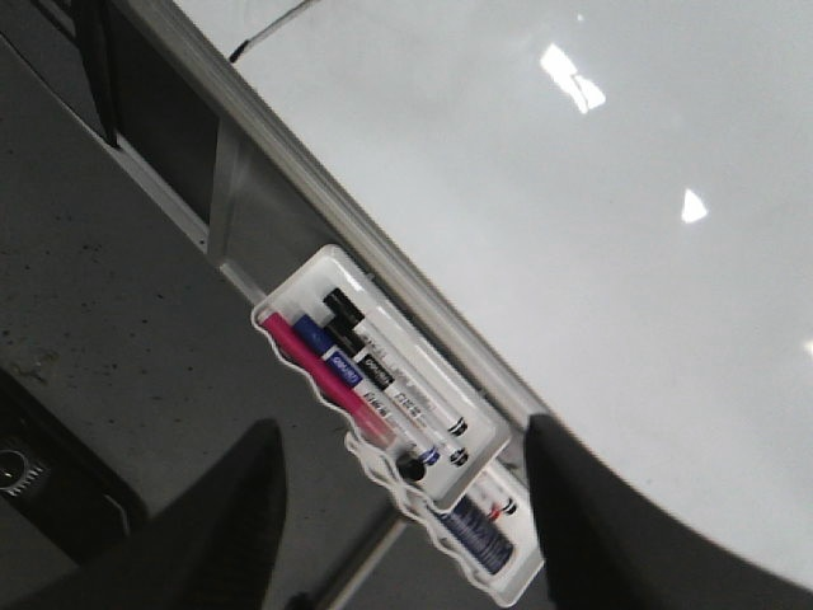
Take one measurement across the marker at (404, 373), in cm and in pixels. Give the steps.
Physical size ≈ 14.3 cm
Edges: (328, 293), (462, 433)
Size in pixels = √((462 - 328)² + (433 - 293)²) = 194 px
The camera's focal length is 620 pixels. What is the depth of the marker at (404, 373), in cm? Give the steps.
Depth = focal length × physical size / size in pixels = 620 × 14.3 / 194 = 45.7 cm
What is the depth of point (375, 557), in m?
1.012
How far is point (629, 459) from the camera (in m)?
0.311
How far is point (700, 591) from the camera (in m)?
0.063
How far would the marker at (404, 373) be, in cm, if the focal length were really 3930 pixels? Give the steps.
Depth = focal length × physical size / size in pixels = 3930 × 14.3 / 194 = 289.7 cm
